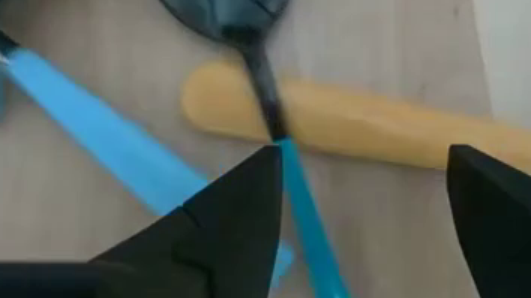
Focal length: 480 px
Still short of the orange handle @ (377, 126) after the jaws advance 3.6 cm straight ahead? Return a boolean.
False
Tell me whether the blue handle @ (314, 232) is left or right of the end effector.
left
